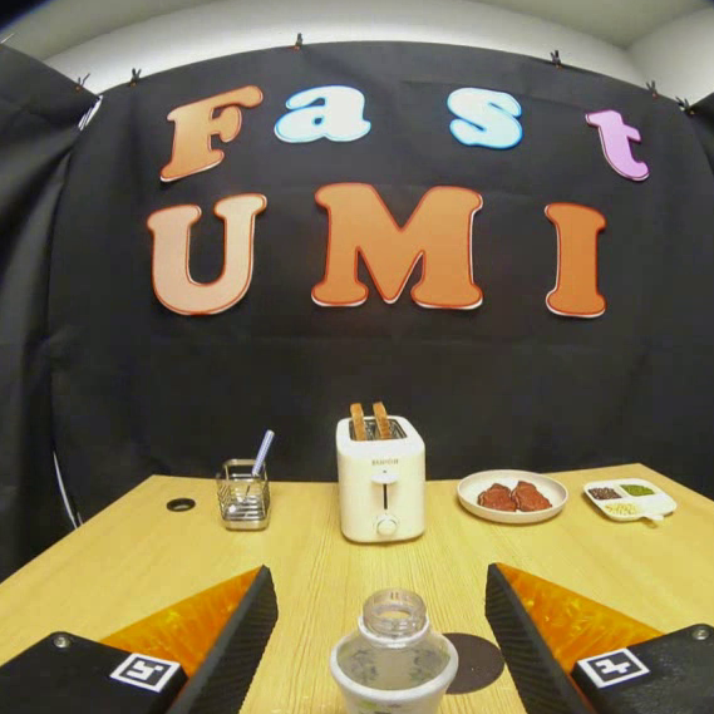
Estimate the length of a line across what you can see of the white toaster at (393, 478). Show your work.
True size ≈ 11.5 cm
Edges: (339, 481), (424, 477)
Size in pixels = √((424 − 339)² + (481 − 477)²) = 85 px
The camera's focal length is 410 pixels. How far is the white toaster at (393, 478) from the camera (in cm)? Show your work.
Distance = focal length × true size ÷ size in pixels = 410 × 11.5 ÷ 85 = 55.5 cm
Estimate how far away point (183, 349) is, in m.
0.798
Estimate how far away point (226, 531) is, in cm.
55.7
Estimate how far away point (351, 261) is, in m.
0.779
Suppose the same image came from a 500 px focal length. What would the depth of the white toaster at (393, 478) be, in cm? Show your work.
Distance = focal length × true size ÷ size in pixels = 500 × 11.5 ÷ 85 = 67.6 cm
